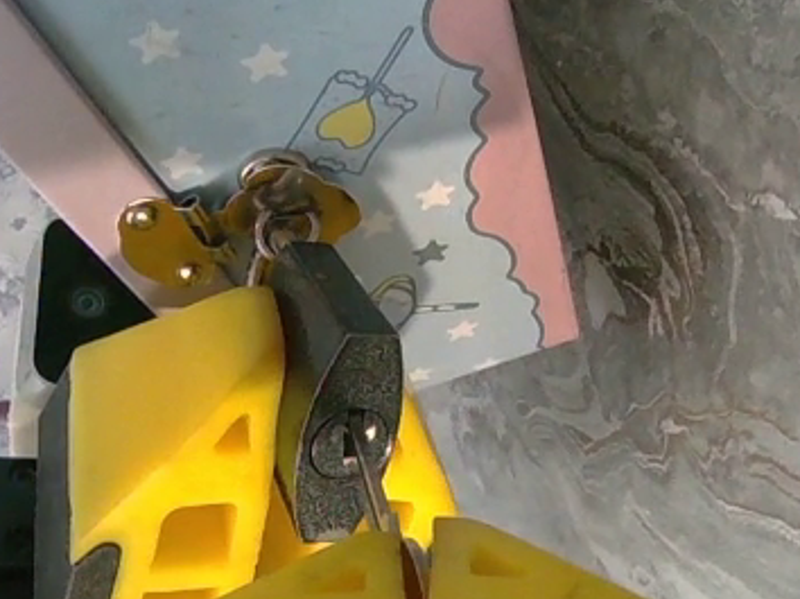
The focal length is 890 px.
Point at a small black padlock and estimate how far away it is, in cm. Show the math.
Pixel: (342, 392)
Opposite edges: (284, 393), (404, 387)
Size in pixels = √((404 - 284)² + (393 - 387)²) = 120 px
Actual size ≈ 1.6 cm
Distance = focal length × actual size / size in pixels = 890 × 1.6 / 120 = 11.9 cm
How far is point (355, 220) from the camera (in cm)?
14.2
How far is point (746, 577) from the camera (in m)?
0.162
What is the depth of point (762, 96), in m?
0.130
